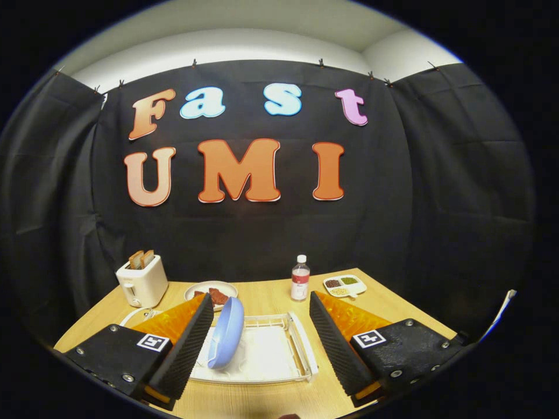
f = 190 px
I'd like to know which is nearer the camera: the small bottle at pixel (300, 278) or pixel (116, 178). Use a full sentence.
Of the small bottle at pixel (300, 278) and pixel (116, 178), the camera is closer to the small bottle at pixel (300, 278).
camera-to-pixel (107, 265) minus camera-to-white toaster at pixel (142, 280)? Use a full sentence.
The camera's distance to pixel (107, 265) is greater than its distance to the white toaster at pixel (142, 280) by 0.188 m.
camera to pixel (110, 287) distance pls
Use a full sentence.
From the lens, pixel (110, 287) is about 0.576 m away.
